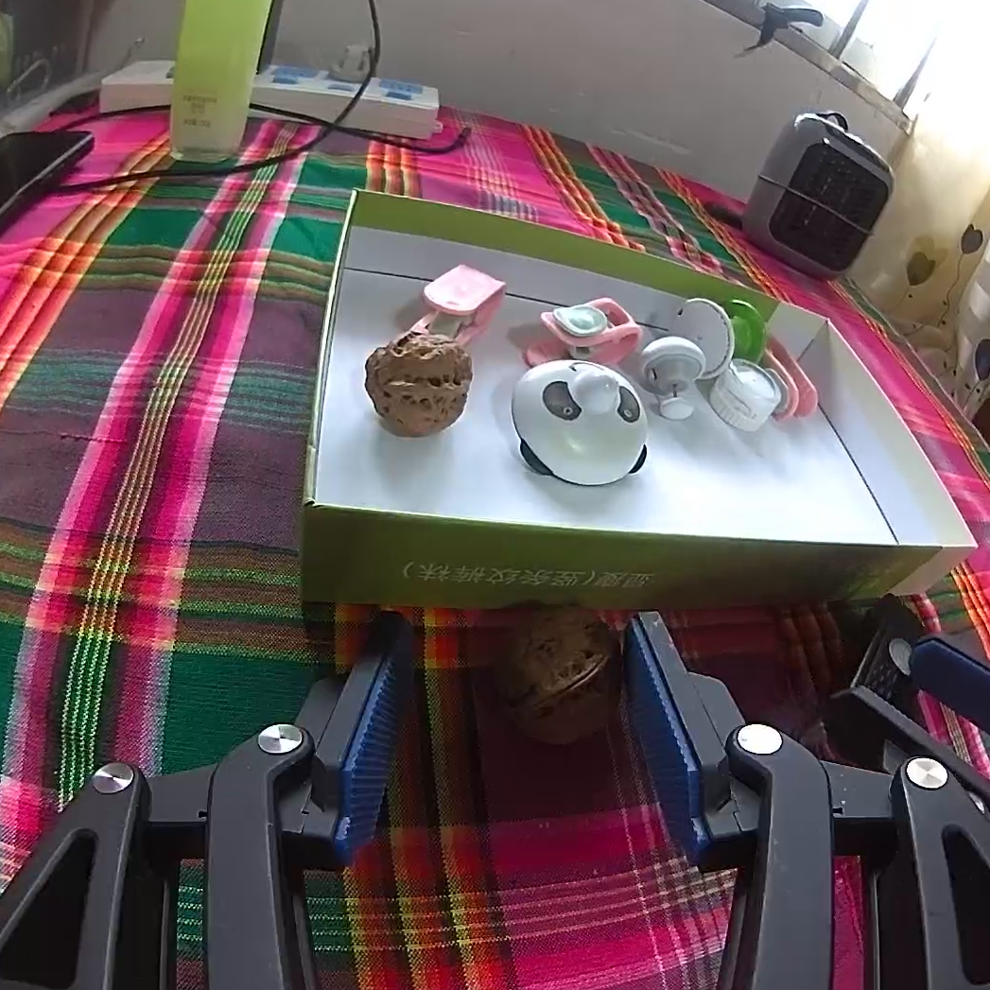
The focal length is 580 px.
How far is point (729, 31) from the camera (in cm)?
46.6
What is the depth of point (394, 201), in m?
0.20
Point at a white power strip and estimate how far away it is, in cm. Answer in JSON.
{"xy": [393, 107], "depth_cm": 33.2}
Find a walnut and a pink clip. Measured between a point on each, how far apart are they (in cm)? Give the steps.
Walnut: at (420, 376), depth ≈ 15.1 cm
Pink clip: at (461, 299), depth ≈ 17.9 cm
Gap in the image plane ≈ 3.1 cm
Depth gap = 17.9 - 15.1 = 2.8 cm
Straight-line distance = sqrt(gap in the image plane^2 + depth gap^2) = sqrt(3.1^2 + 2.8^2) = 4.2 cm
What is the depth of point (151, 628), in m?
0.11
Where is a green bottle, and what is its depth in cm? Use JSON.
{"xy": [215, 51], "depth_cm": 20.7}
